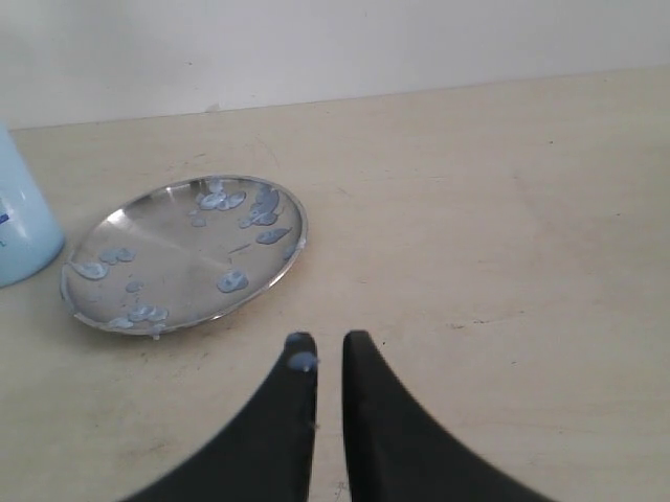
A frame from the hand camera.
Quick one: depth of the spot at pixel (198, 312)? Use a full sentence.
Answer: The camera's distance to the spot at pixel (198, 312) comes out to 358mm.
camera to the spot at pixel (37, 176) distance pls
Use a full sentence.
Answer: The distance between the lens and the spot at pixel (37, 176) is 587mm.
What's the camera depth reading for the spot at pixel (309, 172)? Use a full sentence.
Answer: Relative to the camera, the spot at pixel (309, 172) sits at a depth of 513mm.
